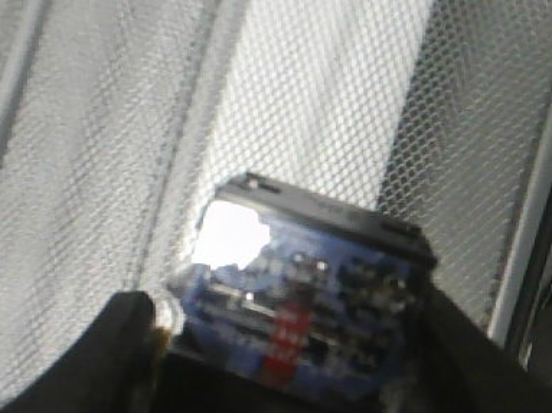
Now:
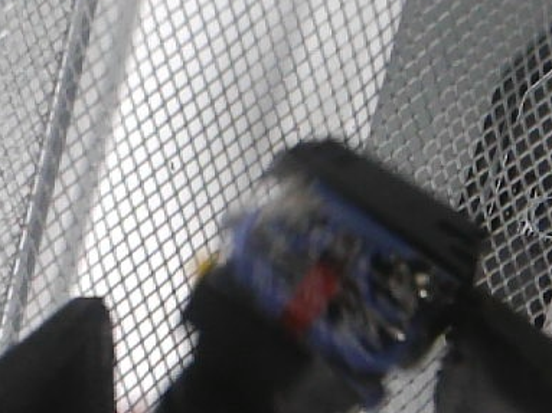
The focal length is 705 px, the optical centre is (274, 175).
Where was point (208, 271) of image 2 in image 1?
moved
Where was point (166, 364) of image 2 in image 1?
hidden
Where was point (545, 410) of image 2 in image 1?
on the gripper
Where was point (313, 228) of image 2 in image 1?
moved
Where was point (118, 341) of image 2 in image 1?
hidden
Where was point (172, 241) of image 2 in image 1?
hidden
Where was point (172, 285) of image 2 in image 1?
hidden
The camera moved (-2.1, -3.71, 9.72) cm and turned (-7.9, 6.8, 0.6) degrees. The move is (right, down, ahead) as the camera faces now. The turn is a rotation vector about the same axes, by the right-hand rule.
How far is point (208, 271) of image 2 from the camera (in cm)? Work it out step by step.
Same point in image 1: it moved, so can't triangulate
Depth ≈ 14.2 cm
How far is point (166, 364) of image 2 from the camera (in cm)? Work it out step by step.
Same point in image 1: hidden, so can't triangulate
Depth ≈ 25.8 cm
